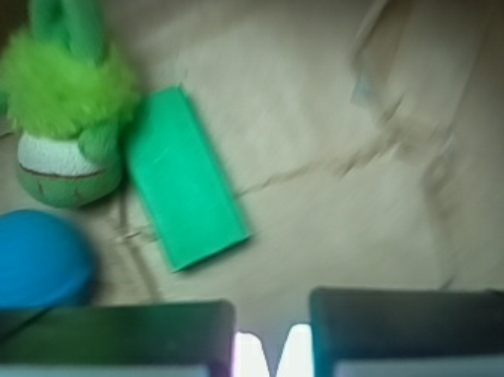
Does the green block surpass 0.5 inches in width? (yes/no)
yes
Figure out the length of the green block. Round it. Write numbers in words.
two inches
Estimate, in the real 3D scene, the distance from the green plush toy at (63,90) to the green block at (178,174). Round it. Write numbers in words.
two inches
